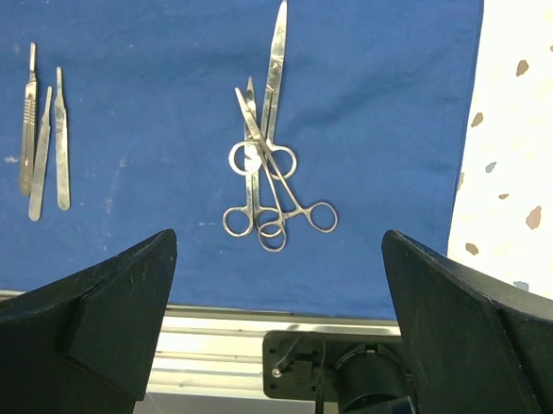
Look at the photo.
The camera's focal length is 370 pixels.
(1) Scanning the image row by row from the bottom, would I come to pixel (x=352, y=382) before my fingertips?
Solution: yes
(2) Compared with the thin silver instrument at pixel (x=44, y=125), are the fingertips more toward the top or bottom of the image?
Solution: bottom
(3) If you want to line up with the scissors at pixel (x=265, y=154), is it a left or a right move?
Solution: left
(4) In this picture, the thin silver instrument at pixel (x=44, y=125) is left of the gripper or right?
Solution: left
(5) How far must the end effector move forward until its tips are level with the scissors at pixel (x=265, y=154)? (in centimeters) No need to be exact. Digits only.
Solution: 14
